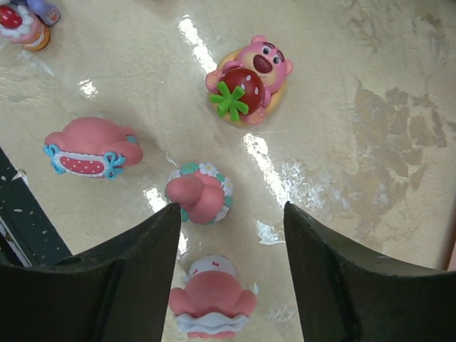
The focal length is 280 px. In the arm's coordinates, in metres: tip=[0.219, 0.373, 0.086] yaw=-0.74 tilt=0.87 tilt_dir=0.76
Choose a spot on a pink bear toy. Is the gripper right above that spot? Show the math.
Pink bear toy: at (261, 56)
Spot straight below the gripper: (227, 203)
Offset right in the picture ≈ 0.021 m
Offset up in the picture ≈ 0.095 m
Picture right, in the arm's axes = (cos(yaw), sin(yaw)) = (cos(-0.74), sin(-0.74)) = (0.738, -0.674)
Picture up, in the arm's axes = (-sin(yaw), cos(yaw)) = (0.674, 0.738)
Move = offset right * picture right + offset up * picture up = 0.021 * (0.738, -0.674) + 0.095 * (0.674, 0.738) = (0.080, 0.056) m
Target = tip + move = (0.219, 0.373) + (0.080, 0.056) = (0.299, 0.429) m
Length of the move = sqrt(0.080^2 + 0.056^2) = 0.098 m
Lined up (within 0.02 m)? 0.098 >= 0.02, so no
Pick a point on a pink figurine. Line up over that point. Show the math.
Pink figurine: at (197, 187)
Spot straight below the gripper: (227, 203)
Offset right in the picture ≈ -0.019 m
Offset up in the picture ≈ 0.011 m
Picture right, in the arm's axes = (cos(yaw), sin(yaw)) = (cos(-0.74), sin(-0.74)) = (0.738, -0.674)
Picture up, in the arm's axes = (-sin(yaw), cos(yaw)) = (0.674, 0.738)
Move = offset right * picture right + offset up * picture up = -0.019 * (0.738, -0.674) + 0.011 * (0.674, 0.738) = (-0.007, 0.021) m
Target = tip + move = (0.219, 0.373) + (-0.007, 0.021) = (0.212, 0.394) m
Length of the move = sqrt((-0.007)^2 + 0.021^2) = 0.022 m
Already lined up (within 0.02 m)? 0.022 >= 0.02, so no
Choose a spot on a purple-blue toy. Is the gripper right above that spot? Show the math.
Purple-blue toy: at (48, 14)
Spot straight below the gripper: (227, 203)
Offset right in the picture ≈ -0.125 m
Offset up in the picture ≈ 0.130 m
Picture right, in the arm's axes = (cos(yaw), sin(yaw)) = (cos(-0.74), sin(-0.74)) = (0.738, -0.674)
Picture up, in the arm's axes = (-sin(yaw), cos(yaw)) = (0.674, 0.738)
Move = offset right * picture right + offset up * picture up = -0.125 * (0.738, -0.674) + 0.130 * (0.674, 0.738) = (-0.005, 0.180) m
Target = tip + move = (0.219, 0.373) + (-0.005, 0.180) = (0.214, 0.553) m
Length of the move = sqrt((-0.005)^2 + 0.180^2) = 0.180 m
Lined up (within 0.02 m)? 0.180 >= 0.02, so no
